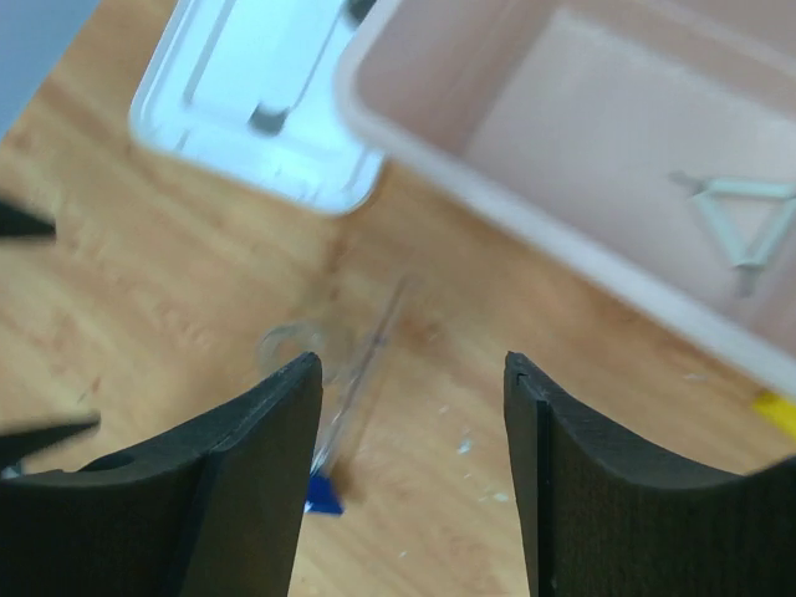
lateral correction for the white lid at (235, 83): left
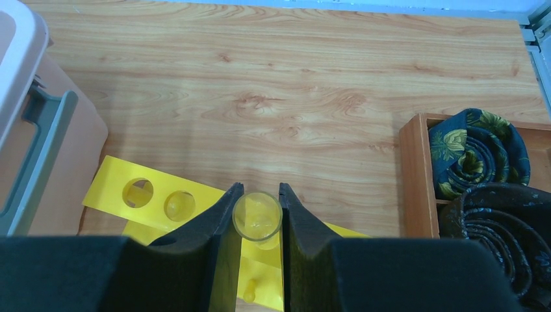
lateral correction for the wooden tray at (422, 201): right
